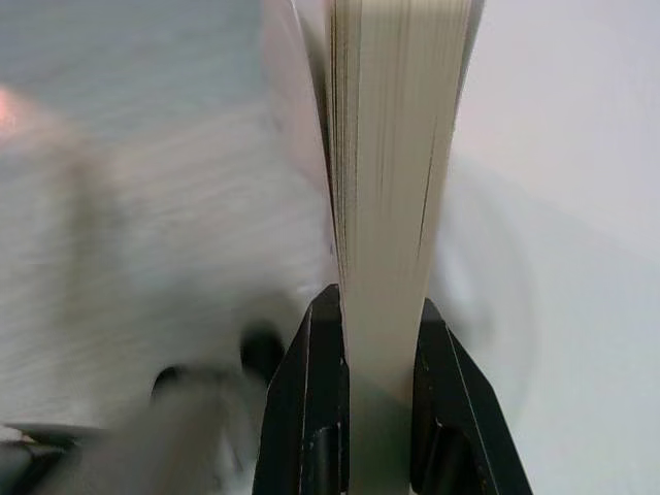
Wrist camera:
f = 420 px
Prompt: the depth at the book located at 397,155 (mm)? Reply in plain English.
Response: Depth: 62 millimetres.

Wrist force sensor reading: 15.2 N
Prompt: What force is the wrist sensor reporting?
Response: The wrist sensor is reporting 15.2 N.

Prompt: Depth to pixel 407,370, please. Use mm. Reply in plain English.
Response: It's roughly 73 millimetres from the lens.

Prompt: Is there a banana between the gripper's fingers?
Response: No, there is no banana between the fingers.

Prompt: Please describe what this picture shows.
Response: A black two-fingered gripper holds a thick stack of cream pages, seen edge-on, with a blurry pale floor on the left and a smooth white surface on the right.

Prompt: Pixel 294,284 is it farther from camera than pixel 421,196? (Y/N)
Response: Y.

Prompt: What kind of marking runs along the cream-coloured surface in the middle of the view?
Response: Fine lengthwise lines

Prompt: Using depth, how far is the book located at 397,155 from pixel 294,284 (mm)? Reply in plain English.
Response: About 623 millimetres apart.

